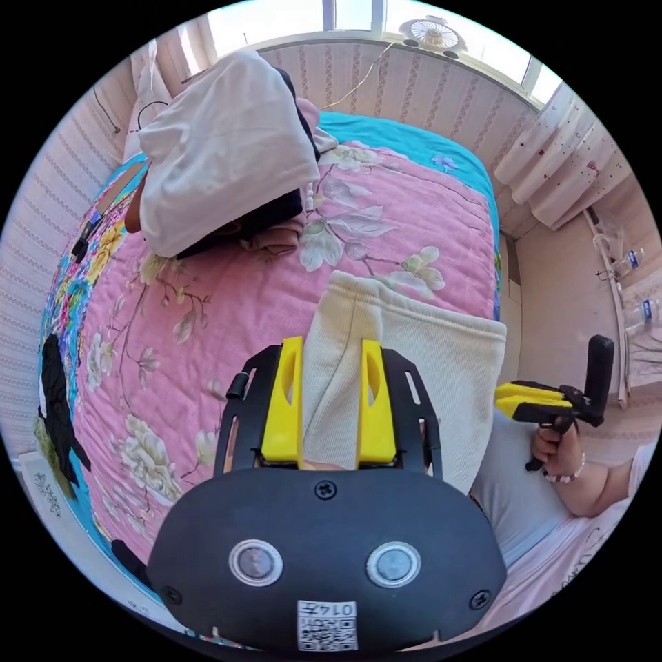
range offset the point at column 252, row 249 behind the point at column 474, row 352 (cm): 7
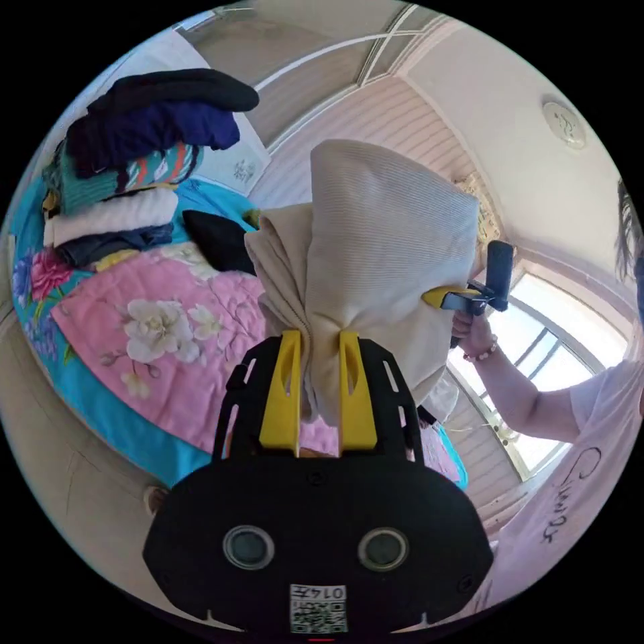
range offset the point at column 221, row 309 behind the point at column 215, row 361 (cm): 9
